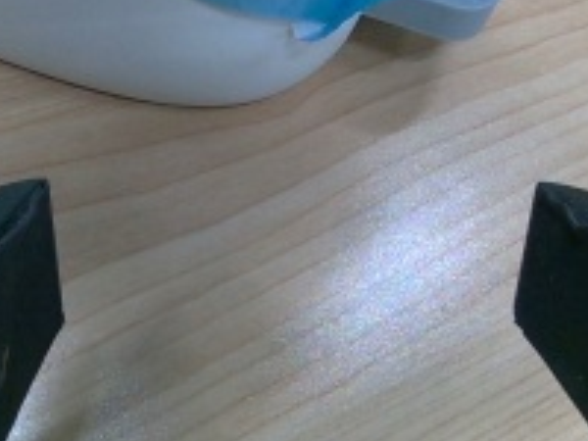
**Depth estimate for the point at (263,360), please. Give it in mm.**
132 mm.

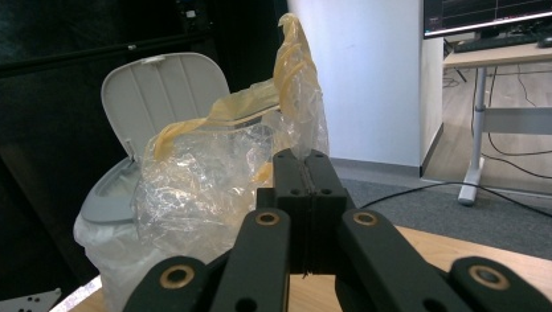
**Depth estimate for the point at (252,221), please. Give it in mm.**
70 mm.

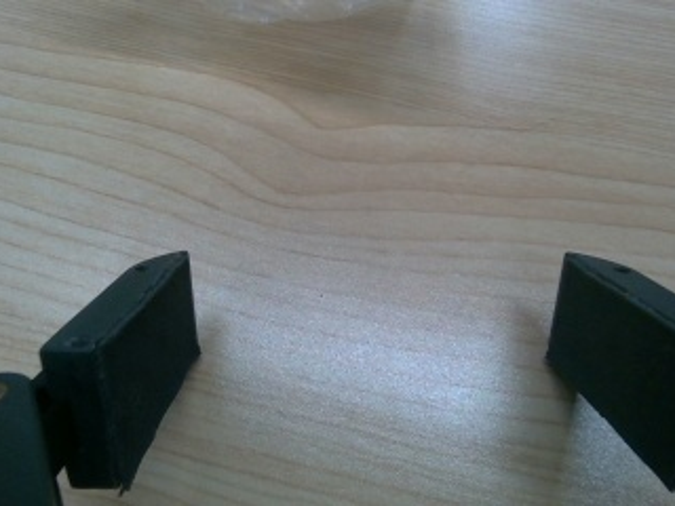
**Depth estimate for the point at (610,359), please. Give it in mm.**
76 mm.

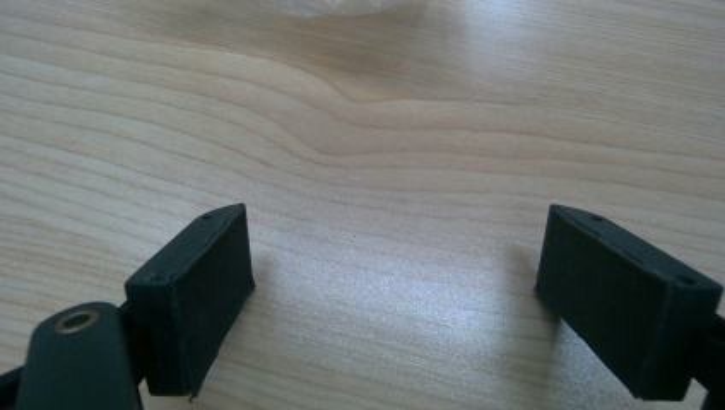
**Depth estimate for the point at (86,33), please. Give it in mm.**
153 mm.

